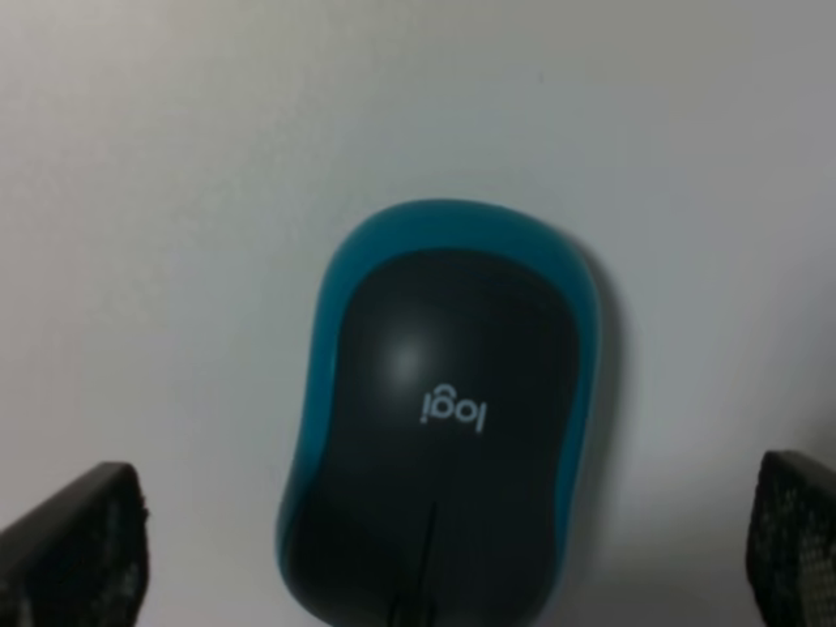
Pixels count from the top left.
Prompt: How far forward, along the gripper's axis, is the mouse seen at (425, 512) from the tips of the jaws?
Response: 14 mm

